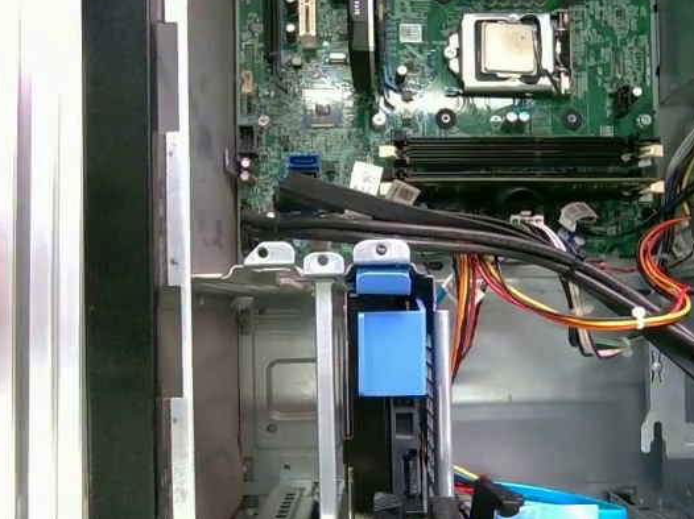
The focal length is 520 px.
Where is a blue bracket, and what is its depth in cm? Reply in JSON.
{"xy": [550, 511], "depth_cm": 18.8}
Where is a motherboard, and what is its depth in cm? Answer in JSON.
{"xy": [500, 100], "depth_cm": 30.3}
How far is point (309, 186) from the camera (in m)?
0.237
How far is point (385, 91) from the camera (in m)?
0.301
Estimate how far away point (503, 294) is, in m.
0.240
